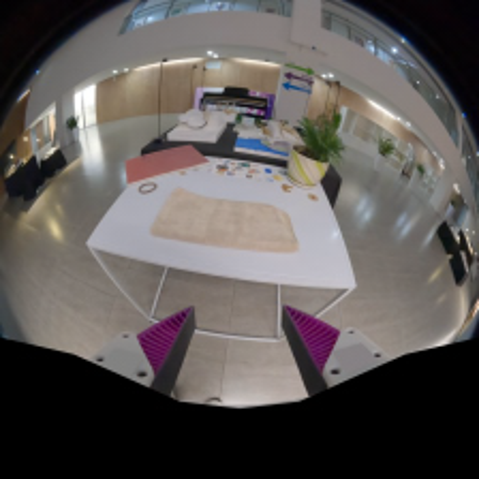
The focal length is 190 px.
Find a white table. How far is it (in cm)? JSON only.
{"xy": [150, 251], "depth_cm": 44.7}
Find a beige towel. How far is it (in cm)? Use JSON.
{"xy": [225, 221], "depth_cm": 52.5}
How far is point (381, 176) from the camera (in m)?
3.683
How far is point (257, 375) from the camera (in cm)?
90.5
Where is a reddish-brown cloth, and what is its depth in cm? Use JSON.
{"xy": [163, 161], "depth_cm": 76.4}
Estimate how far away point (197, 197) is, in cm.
57.7
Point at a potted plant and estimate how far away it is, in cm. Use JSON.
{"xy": [317, 146], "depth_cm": 60.2}
